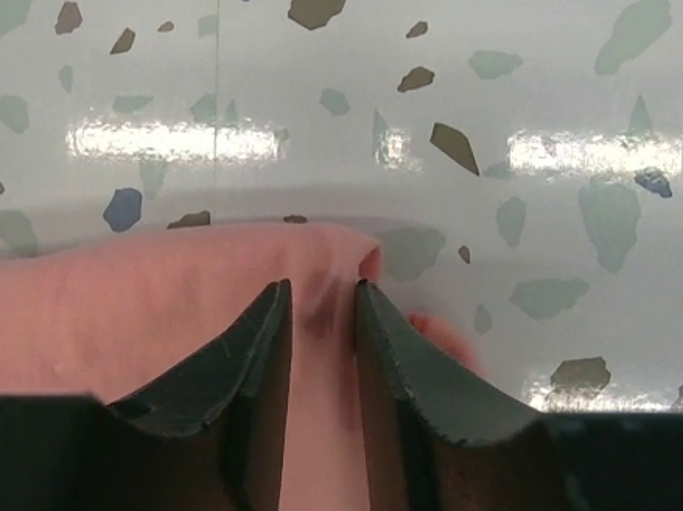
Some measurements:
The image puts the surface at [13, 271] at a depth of 168 mm.
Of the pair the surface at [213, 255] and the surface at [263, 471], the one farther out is the surface at [213, 255].
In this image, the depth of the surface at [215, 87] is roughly 183 mm.
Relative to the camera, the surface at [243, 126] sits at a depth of 184 mm.
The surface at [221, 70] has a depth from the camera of 181 mm.
